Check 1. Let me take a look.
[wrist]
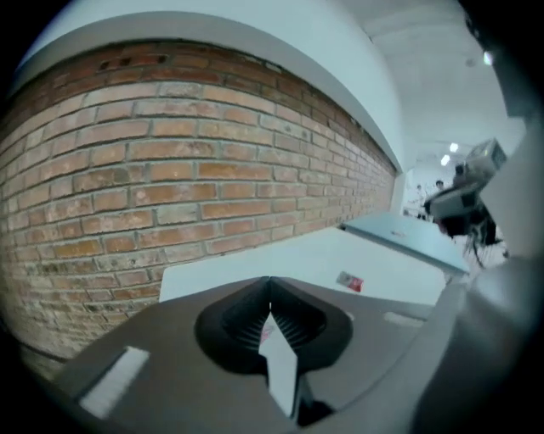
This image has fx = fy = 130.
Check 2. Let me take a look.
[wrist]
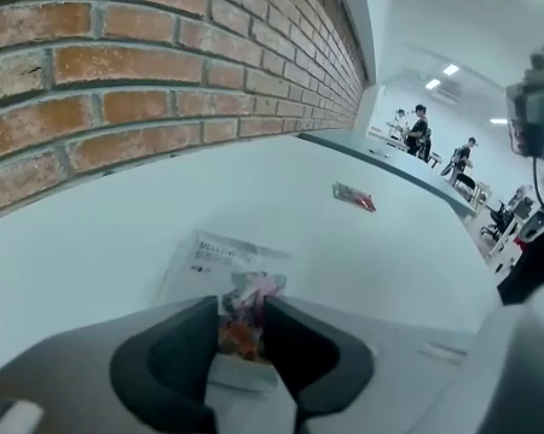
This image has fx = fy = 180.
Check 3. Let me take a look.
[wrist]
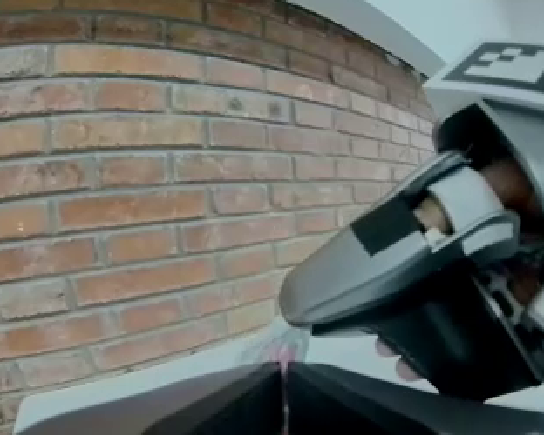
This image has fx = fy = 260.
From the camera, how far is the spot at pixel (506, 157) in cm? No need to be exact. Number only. 10
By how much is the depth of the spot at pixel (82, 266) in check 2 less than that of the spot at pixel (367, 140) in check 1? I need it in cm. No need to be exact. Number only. 67
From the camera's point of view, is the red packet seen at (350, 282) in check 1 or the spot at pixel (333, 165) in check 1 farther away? spot at pixel (333, 165) in check 1
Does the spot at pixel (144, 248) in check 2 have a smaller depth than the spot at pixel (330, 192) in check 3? Yes.
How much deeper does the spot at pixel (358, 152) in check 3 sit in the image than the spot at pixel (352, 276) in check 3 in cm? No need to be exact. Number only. 53
